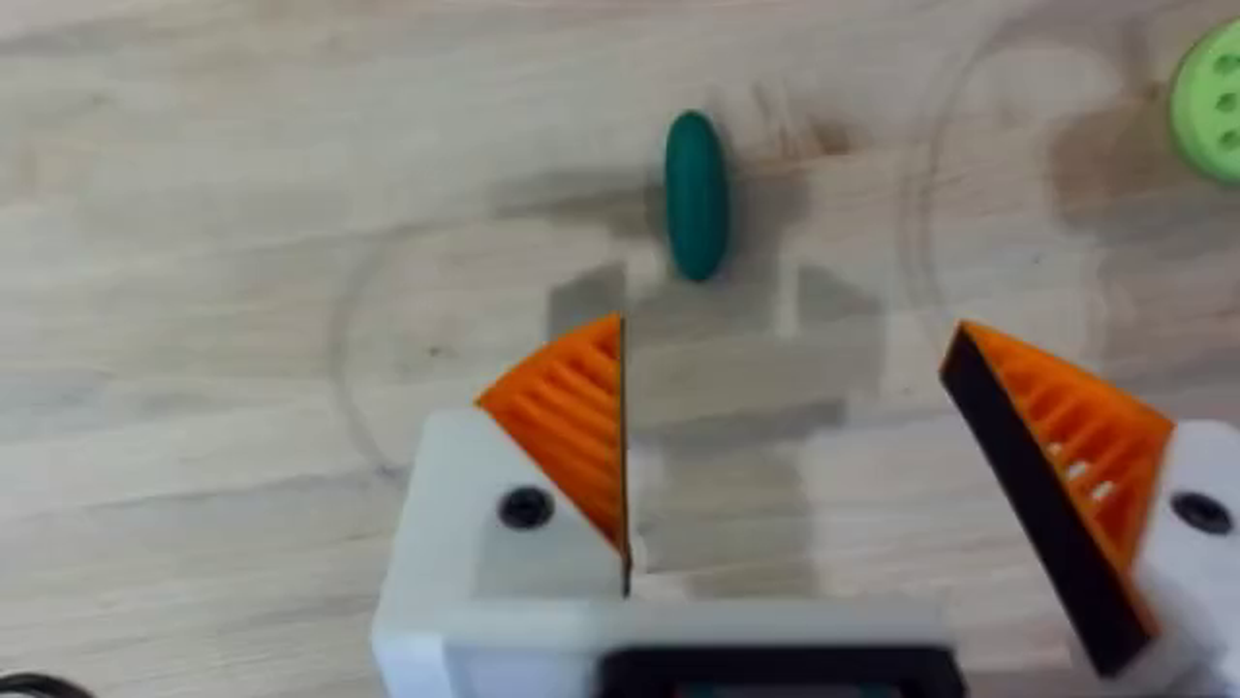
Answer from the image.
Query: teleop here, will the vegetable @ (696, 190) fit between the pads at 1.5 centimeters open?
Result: nope
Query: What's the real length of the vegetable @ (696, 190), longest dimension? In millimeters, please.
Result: I'd say 89 millimeters.
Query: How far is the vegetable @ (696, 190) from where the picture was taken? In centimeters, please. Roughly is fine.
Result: Somewhere near 38 centimeters.
